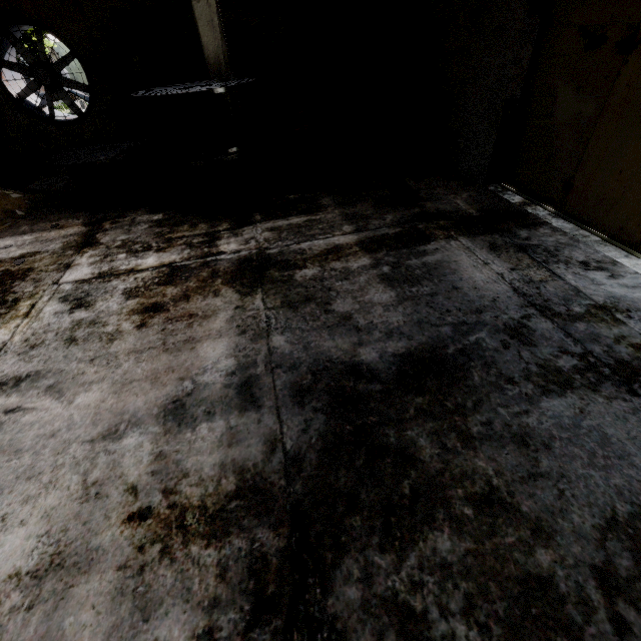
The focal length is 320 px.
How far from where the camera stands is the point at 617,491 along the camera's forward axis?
1977 mm

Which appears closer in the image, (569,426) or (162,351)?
(569,426)

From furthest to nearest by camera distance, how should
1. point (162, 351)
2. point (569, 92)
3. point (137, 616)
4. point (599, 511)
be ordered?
1. point (569, 92)
2. point (162, 351)
3. point (599, 511)
4. point (137, 616)

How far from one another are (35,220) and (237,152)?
14.2 feet

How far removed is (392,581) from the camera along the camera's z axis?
1.74 metres

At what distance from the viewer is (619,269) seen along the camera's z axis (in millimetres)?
3617

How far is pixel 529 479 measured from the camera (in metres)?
2.07

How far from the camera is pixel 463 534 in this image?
1876mm

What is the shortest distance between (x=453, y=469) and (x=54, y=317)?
4500 mm

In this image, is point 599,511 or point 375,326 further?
point 375,326

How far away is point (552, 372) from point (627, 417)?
1.73 feet

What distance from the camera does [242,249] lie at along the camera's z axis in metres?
4.70

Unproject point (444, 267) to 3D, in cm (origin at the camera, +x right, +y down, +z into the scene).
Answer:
(152, -64, 393)

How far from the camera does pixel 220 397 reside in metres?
2.75

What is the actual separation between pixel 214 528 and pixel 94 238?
17.6ft

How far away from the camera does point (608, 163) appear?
3.92m

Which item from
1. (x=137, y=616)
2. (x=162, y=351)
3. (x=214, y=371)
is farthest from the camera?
(x=162, y=351)

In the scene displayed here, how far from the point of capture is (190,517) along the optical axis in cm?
206

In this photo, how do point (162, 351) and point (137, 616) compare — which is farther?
point (162, 351)

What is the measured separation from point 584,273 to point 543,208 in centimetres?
178

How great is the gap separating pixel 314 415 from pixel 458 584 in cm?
132

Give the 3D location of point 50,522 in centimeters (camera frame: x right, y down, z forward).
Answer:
(-178, 133, 211)

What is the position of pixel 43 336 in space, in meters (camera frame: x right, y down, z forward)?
(-3.09, 0.17, 3.57)
